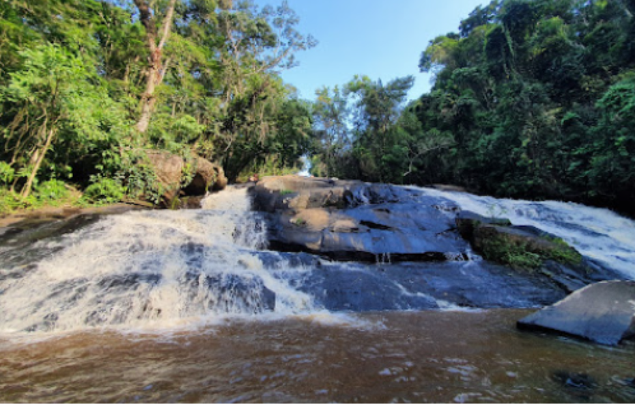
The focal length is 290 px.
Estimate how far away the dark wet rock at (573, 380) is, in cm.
219.5
